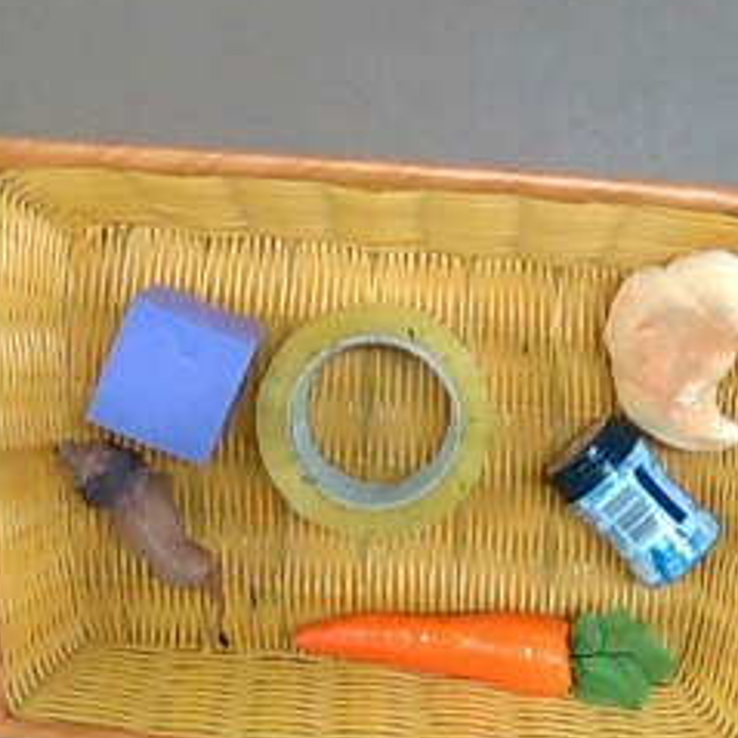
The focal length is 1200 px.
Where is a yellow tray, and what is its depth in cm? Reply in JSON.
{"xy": [94, 659], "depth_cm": 61.8}
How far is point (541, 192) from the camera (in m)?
0.53
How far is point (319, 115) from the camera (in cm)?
59.0
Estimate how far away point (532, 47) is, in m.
0.58
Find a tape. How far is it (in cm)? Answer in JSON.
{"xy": [362, 507], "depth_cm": 57.2}
